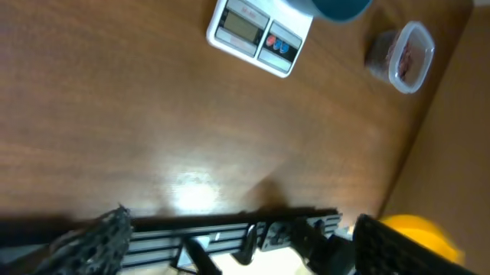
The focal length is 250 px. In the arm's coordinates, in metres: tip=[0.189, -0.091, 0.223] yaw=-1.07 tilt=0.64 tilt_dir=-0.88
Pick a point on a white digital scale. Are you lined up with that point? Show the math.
White digital scale: at (257, 29)
Where the gripper would land, going straight down: (118, 108)
Error right in the image ~ 0.178 m
Error up in the image ~ 0.090 m
Image right, in the arm's axes = (cos(yaw), sin(yaw)) = (cos(-1.07), sin(-1.07)) = (0.480, -0.877)
Image up, in the arm's axes = (-sin(yaw), cos(yaw)) = (0.877, 0.480)
Move = error right * image right + error up * image up = 0.178 * (0.480, -0.877) + 0.090 * (0.877, 0.480) = (0.164, -0.113) m
New position = tip + move = (0.189, -0.091) + (0.164, -0.113) = (0.353, -0.204) m
Length of the move = sqrt(0.164**2 + (-0.113)**2) = 0.199 m
Lined up (within 0.02 m)? 0.199 >= 0.02, so no
